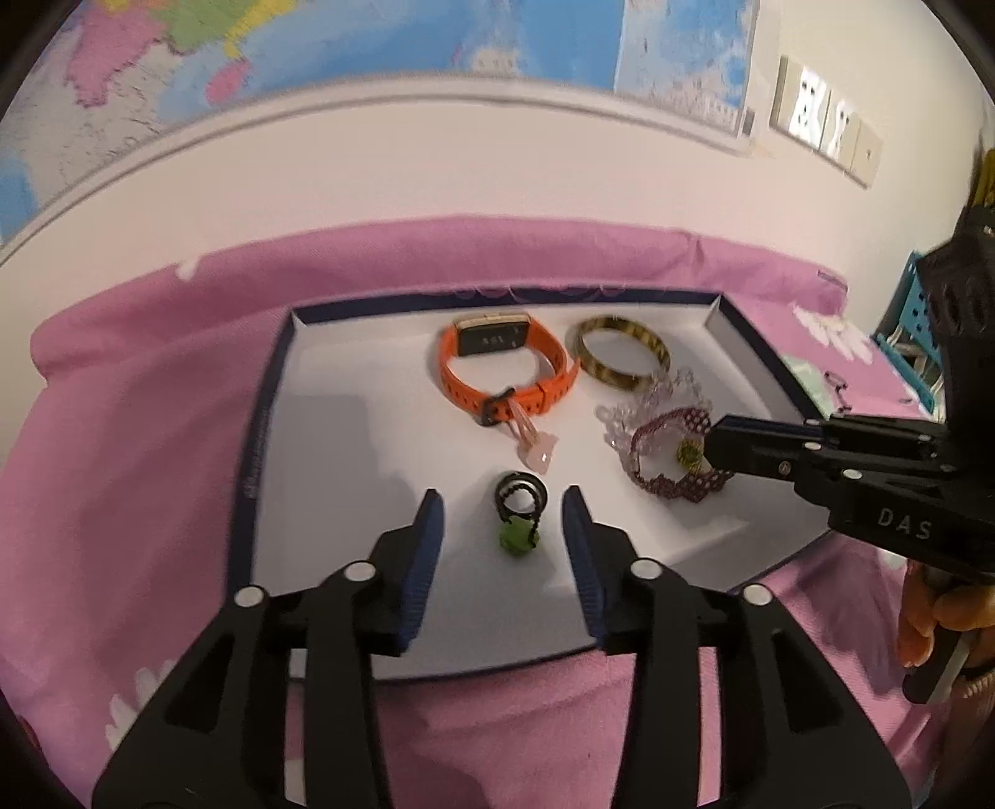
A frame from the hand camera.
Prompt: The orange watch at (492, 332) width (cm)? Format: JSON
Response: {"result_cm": 6.8}

